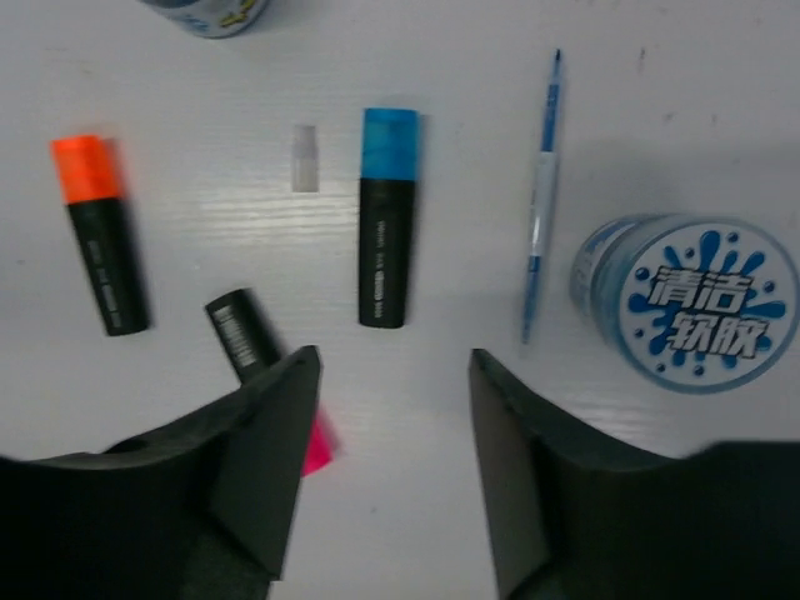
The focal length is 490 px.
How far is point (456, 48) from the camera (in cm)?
22.9
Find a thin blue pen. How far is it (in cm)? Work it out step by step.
Position in the image: (543, 206)
Edges: (526, 344), (561, 64)
Size in the image = sqrt((561 - 526)^2 + (344 - 64)^2) = 282 px
True size: about 13.4 cm
Distance from the camera = focal length * true size / size in the image = 490 * 13.4 / 282 = 23.3 cm
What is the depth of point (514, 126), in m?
0.232
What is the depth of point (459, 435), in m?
0.262
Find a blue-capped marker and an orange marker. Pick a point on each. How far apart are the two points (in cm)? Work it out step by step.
Blue-capped marker: at (390, 128), depth: about 22.4 cm
Orange marker: at (90, 181), depth: about 24.7 cm
Difference in the image plane: about 15.5 cm
Depth difference = 24.7 - 22.4 = 2.3 cm
Total distance = sqrt(difference in the image plane^2 + depth difference^2) = sqrt(15.5^2 + 2.3^2) = 15.7 cm
